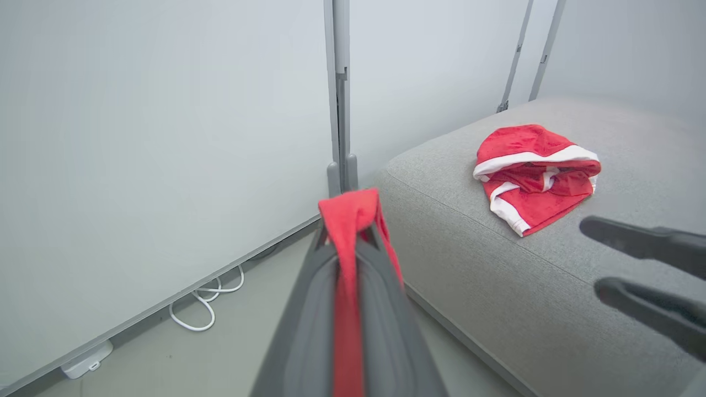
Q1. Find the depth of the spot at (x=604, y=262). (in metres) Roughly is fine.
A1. Maybe 0.33 metres.

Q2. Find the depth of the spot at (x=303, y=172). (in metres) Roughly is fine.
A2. Maybe 0.76 metres.

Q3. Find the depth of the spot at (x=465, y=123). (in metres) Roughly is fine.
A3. Maybe 1.28 metres.

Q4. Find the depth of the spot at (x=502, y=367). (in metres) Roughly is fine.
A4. Maybe 0.46 metres.

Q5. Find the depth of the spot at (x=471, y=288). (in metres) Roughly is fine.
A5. Maybe 0.44 metres.

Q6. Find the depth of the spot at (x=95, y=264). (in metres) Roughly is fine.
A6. Maybe 0.49 metres.

